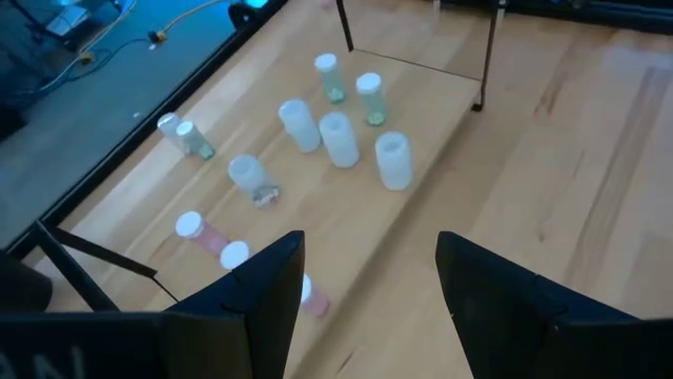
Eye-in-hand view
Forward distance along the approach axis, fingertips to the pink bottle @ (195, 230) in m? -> Approx. 0.192 meters
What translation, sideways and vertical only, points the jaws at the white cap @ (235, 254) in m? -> Left: 0.102 meters and down: 0.097 meters
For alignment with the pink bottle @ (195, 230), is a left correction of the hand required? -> Yes
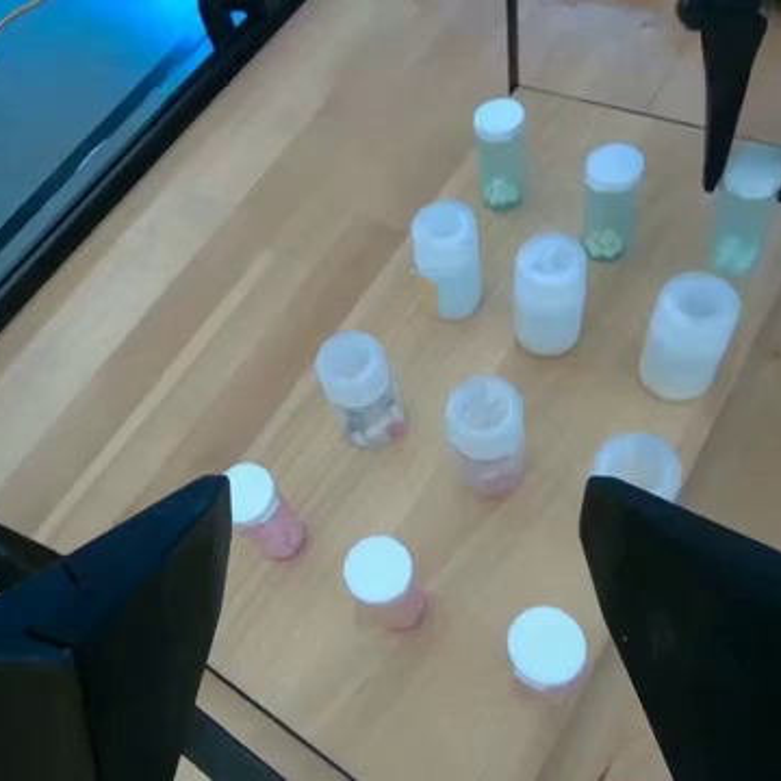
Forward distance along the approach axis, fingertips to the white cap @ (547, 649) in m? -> Approx. 0.101 meters
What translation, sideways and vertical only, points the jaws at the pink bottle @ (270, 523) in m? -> Left: 0.041 meters and down: 0.100 meters
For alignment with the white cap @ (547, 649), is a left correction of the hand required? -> No
